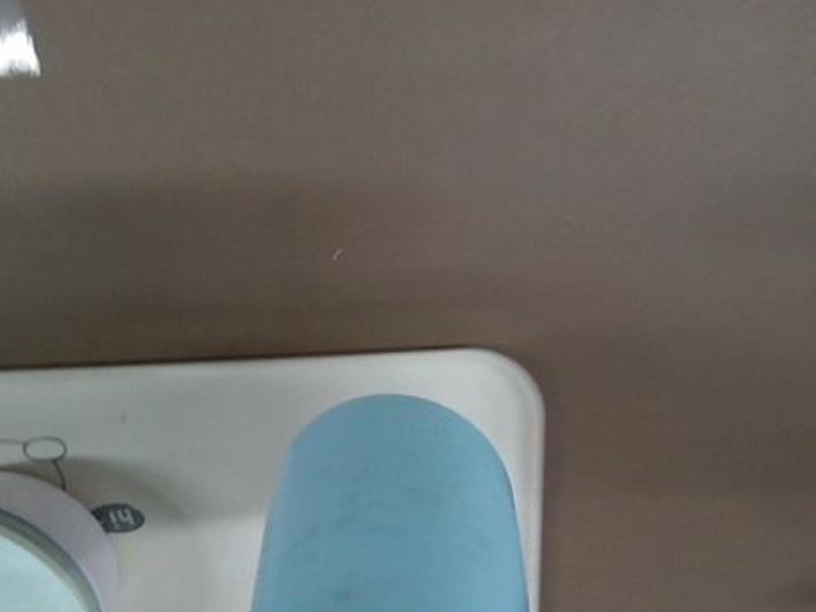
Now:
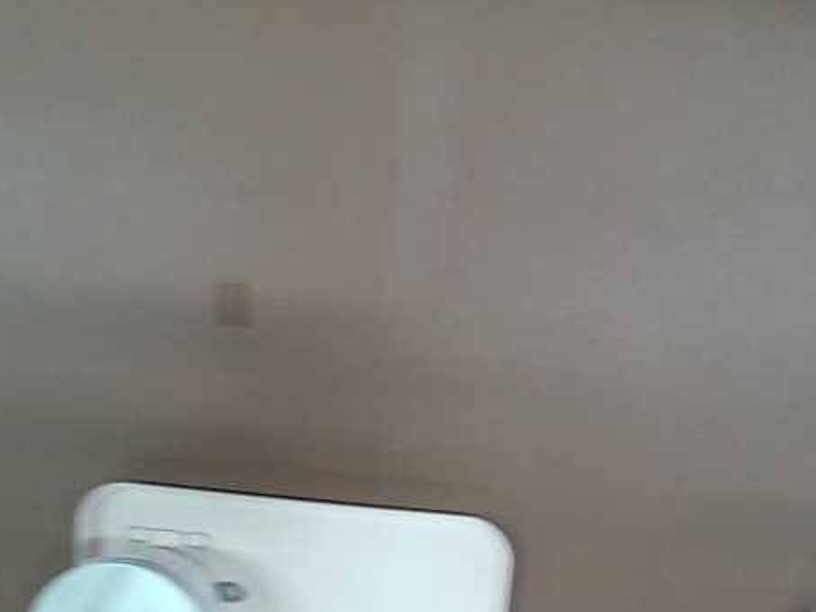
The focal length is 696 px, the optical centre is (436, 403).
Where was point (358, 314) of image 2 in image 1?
[232, 18]
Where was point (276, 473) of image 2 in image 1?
[149, 324]
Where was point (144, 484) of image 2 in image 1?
out of view
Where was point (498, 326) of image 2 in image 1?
[481, 12]
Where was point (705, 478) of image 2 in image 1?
out of view
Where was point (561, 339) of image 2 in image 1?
[590, 24]
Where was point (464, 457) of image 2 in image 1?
[449, 255]
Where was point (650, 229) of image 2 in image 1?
out of view
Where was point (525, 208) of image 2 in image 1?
out of view
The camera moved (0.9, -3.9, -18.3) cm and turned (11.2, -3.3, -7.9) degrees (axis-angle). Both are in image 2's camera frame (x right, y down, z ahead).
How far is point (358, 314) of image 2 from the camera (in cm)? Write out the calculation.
Same point in image 1: (232, 18)
Lens distortion: small
Corrected for the turn = (232, 18) rotated by (-11.2, 3.3, 7.9) degrees = (330, 165)
Parallax in y = 165 - 314 = -149 px
Pixels from centre = 165 - 403 = -238 px
Depth = (focal length * move down - pixels from centre * move ahead) / parallax = (696 * (-3.9) - (-238) * (-18.3)) / (-149) = (-2714.4 - 4355.4) / (-149) = -7069.8 / (-149) = 47.4 cm
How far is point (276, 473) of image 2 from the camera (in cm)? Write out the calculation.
Same point in image 1: (149, 324)
Lens distortion: small
Corrected for the turn = (149, 324) rotated by (-11.2, 3.3, 7.9) degrees = (201, 425)
Parallax in x = 201 - 276 = -75 px
Pixels from centre = 201 - 436 = -235 px
Depth = (focal length * move right - pixels from centre * move ahead) / parallax = (696 * 0.9 - (-235) * (-18.3)) / (-75) = (626.4 - 4300.5) / (-75) = -3674.1 / (-75) = 49.0 cm
